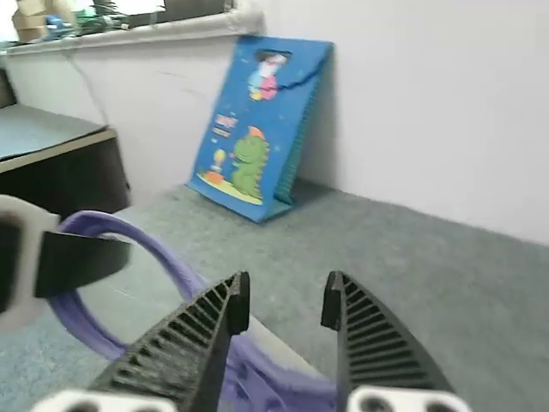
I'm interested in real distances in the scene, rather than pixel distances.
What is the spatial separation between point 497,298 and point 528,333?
0.045 m

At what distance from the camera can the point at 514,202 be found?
43.4 centimetres

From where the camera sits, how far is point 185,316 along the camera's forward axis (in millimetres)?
106

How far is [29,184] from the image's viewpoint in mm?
1194

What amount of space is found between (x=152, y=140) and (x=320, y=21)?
0.625 m

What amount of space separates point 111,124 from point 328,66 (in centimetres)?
84.7

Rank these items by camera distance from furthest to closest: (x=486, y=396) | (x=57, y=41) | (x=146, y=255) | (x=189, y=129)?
(x=57, y=41) → (x=189, y=129) → (x=146, y=255) → (x=486, y=396)

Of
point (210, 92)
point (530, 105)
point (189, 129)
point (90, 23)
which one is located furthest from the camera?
point (90, 23)

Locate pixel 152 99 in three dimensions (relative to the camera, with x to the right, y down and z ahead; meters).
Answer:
(-0.312, -0.255, 0.923)

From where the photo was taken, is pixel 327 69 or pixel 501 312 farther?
pixel 327 69

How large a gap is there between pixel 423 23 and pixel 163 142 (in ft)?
2.310

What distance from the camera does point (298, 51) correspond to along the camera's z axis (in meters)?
0.542

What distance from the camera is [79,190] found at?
124.5cm

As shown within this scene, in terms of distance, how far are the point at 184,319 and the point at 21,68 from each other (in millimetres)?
1939

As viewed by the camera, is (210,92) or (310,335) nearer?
(310,335)

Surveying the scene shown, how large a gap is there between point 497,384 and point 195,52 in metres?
0.695

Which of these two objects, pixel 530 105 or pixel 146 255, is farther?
pixel 146 255

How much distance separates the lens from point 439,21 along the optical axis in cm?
41.8

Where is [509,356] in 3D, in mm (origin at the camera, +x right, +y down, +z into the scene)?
(180, 120, 309)

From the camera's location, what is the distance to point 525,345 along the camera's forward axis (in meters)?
0.316

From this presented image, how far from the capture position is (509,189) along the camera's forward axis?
0.432m

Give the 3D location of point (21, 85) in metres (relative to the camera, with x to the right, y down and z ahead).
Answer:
(-1.166, -0.538, 1.717)

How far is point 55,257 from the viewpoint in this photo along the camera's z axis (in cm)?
15.5
